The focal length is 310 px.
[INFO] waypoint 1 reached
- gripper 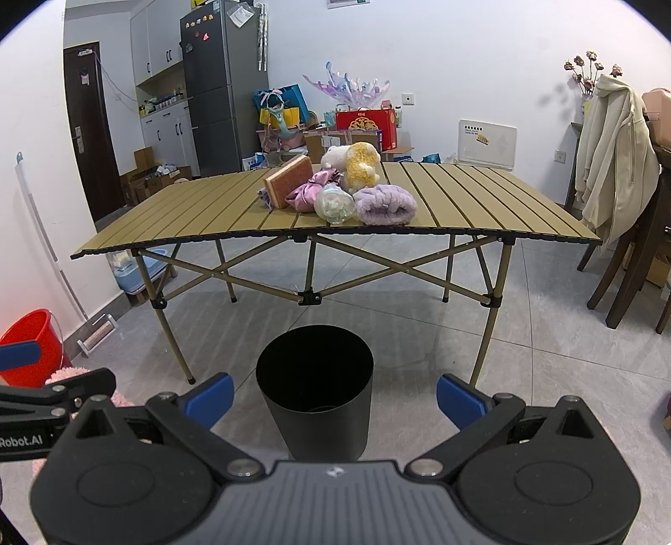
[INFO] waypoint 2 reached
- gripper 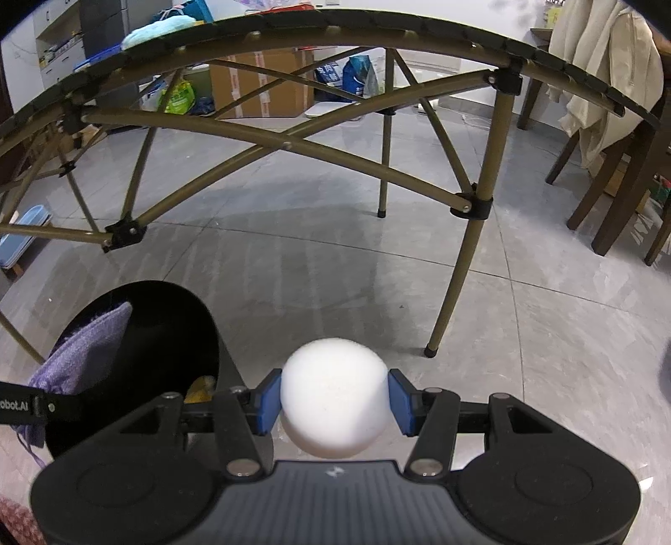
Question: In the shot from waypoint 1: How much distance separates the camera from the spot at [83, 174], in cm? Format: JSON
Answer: {"value_cm": 233.7}

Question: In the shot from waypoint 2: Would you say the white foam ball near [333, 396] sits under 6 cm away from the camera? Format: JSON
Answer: {"value": false}

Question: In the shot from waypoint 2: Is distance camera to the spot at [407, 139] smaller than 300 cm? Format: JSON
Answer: {"value": true}

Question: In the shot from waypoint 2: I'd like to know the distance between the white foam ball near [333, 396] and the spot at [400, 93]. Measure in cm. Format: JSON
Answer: {"value_cm": 24.7}

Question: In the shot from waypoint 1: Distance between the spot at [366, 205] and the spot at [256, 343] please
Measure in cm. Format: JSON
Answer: {"value_cm": 70.3}

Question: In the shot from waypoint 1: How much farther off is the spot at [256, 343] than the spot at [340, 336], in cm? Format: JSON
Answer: {"value_cm": 37.6}

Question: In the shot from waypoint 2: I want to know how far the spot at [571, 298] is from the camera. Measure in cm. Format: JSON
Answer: {"value_cm": 63.7}

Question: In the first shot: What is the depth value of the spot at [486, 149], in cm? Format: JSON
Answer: {"value_cm": 192.3}

